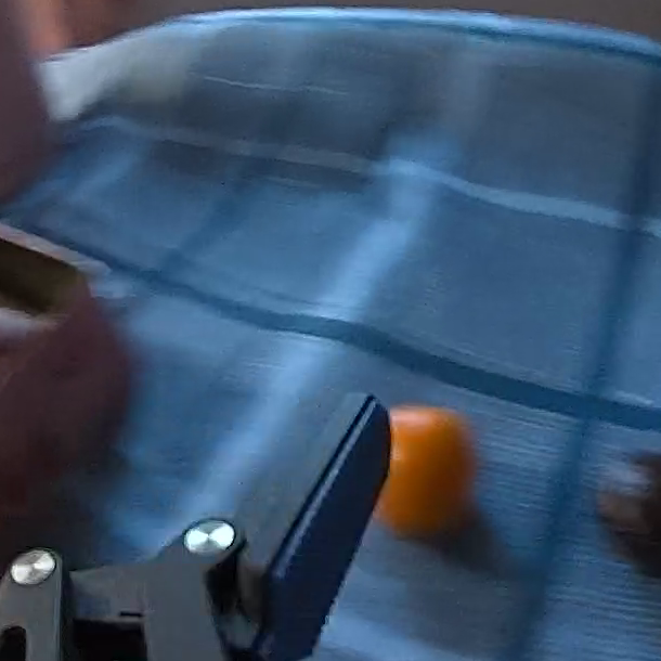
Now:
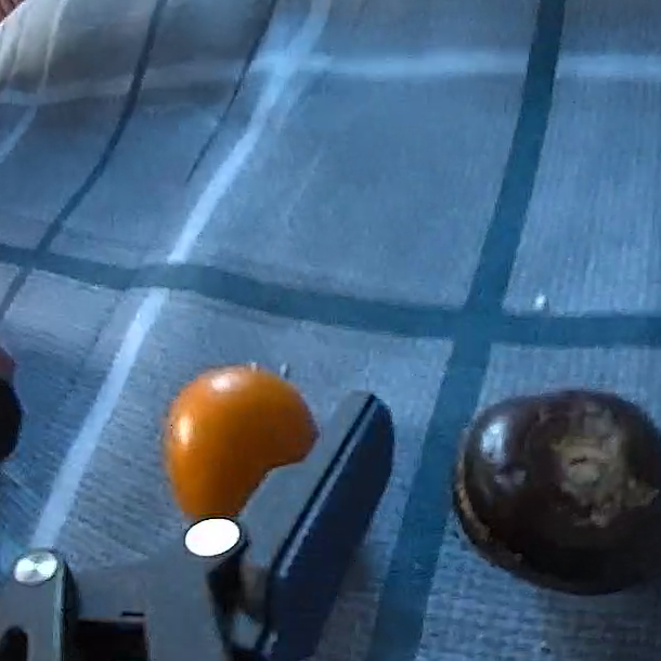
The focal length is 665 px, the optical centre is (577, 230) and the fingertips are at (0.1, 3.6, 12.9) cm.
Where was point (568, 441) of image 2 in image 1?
out of view
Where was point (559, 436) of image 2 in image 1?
out of view
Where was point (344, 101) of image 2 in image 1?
[475, 218]
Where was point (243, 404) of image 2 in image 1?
[442, 440]
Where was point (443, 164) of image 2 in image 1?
[558, 284]
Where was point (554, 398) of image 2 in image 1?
out of view
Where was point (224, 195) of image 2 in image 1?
[373, 272]
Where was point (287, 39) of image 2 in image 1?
[422, 152]
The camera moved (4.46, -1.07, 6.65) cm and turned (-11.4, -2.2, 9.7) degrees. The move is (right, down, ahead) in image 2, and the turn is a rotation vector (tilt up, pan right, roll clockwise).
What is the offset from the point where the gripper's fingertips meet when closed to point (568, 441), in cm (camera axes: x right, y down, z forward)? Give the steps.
Match in image 1: out of view, so can't triangulate
Depth: about 11.3 cm
Right of the camera = (x - centre x) * depth / focal length = (568 - 577) * 11.3 / 665 = -0.2 cm
Down from the camera = (y - centre y) * depth / focal length = (441 - 230) * 11.3 / 665 = 3.6 cm
Offset = (right, down, depth) - fingertips = (-0.2, 3.6, 11.3) - (0.1, 3.6, 12.9) = (-0.3, 0.0, -1.6) cm
Would closing now pinch that exact spot? yes
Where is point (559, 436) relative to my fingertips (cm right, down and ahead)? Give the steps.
Match in image 1: out of view, so can't triangulate
Depth: about 11.4 cm
Right of the camera = (x - centre x) * depth / focal length = (559 - 577) * 11.4 / 665 = -0.3 cm
Down from the camera = (y - centre y) * depth / focal length = (436 - 230) * 11.4 / 665 = 3.5 cm
Offset = (right, down, depth) - fingertips = (-0.3, 3.5, 11.4) - (0.1, 3.6, 12.9) = (-0.4, -0.1, -1.5) cm
Would closing now pinch that exact spot? yes
